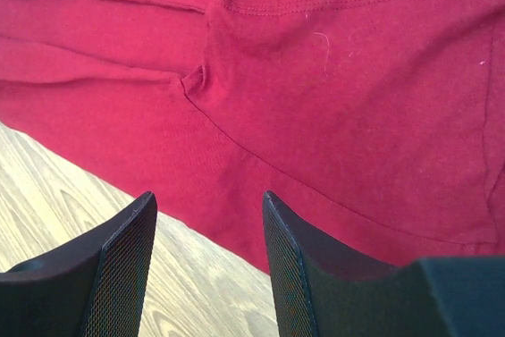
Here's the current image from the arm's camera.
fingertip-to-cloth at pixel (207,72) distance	6 in
